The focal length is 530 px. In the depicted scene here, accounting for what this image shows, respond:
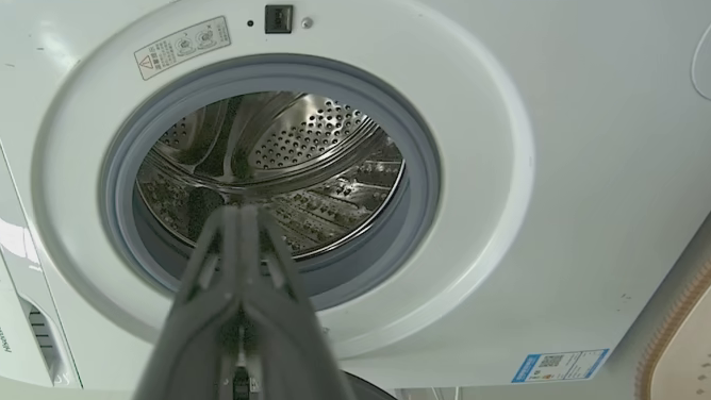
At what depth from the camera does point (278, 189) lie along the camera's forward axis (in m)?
0.939

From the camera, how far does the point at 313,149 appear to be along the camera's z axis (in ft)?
2.955

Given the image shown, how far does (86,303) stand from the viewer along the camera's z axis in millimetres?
550

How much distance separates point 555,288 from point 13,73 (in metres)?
0.600

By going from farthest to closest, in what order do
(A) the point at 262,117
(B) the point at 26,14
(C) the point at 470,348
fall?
(A) the point at 262,117, (C) the point at 470,348, (B) the point at 26,14

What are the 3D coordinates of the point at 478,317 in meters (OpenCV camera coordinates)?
(0.139, 0.138, 0.671)

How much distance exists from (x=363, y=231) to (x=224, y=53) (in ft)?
1.025

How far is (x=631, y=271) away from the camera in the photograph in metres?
0.664

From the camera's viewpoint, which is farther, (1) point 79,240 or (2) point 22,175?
(1) point 79,240

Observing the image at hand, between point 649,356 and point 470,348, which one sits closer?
point 649,356

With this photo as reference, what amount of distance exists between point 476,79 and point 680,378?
32.8 cm

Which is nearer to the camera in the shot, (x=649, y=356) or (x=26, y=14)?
(x=26, y=14)

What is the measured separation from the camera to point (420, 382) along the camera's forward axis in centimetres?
74.6

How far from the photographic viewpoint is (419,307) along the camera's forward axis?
26.33 inches

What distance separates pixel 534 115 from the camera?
49.4 centimetres

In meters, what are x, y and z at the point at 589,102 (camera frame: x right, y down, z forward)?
(0.192, -0.083, 0.497)

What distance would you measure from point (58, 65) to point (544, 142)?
1.383 feet

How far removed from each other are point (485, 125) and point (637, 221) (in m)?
0.213

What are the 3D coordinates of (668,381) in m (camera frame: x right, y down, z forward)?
(0.276, 0.163, 0.541)

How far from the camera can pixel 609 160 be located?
545mm

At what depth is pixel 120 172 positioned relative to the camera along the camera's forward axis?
464mm

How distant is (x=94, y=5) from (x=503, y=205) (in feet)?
1.406

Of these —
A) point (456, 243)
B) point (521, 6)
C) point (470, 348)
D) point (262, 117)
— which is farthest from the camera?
point (262, 117)
